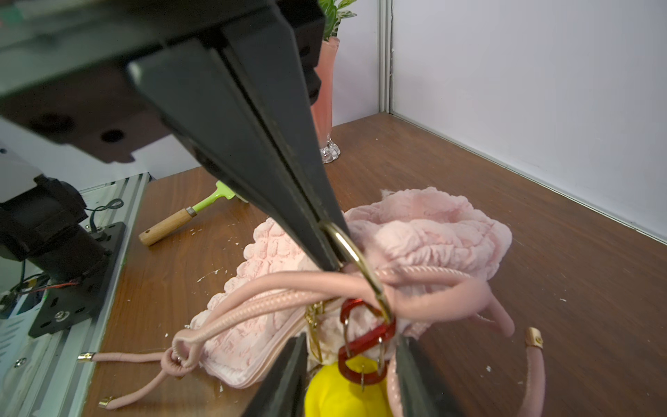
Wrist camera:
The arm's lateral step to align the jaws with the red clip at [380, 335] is 16 millimetres to the right.
